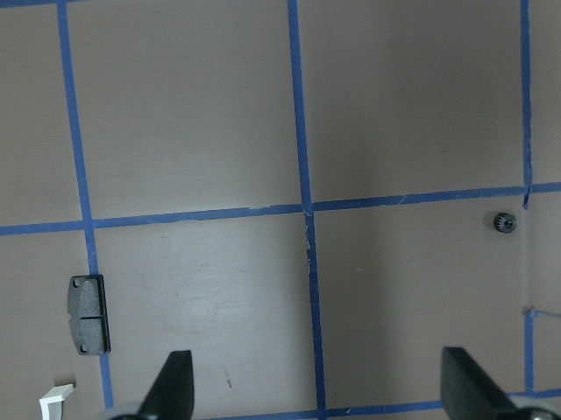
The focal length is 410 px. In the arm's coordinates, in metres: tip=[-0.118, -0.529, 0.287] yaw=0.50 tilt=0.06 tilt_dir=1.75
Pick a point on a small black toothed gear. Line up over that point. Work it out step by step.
Small black toothed gear: pixel (505, 220)
Going straight down, the gripper lands at: (291, 249)
Error right in the image ~ 0.234 m
Error up in the image ~ 0.026 m
Image right, in the arm's axes = (cos(yaw), sin(yaw)) = (cos(0.50), sin(0.50)) = (0.878, 0.479)
Image up, in the arm's axes = (-sin(yaw), cos(yaw)) = (-0.479, 0.878)
Move = error right * image right + error up * image up = 0.234 * (0.878, 0.479) + 0.026 * (-0.479, 0.878) = (0.193, 0.135) m
Goal = tip + move = (-0.118, -0.529) + (0.193, 0.135) = (0.075, -0.394) m
Distance to move = sqrt(0.193**2 + 0.135**2) = 0.236 m
Lined up before moving (within 0.02 m)? 0.236 >= 0.02, so no
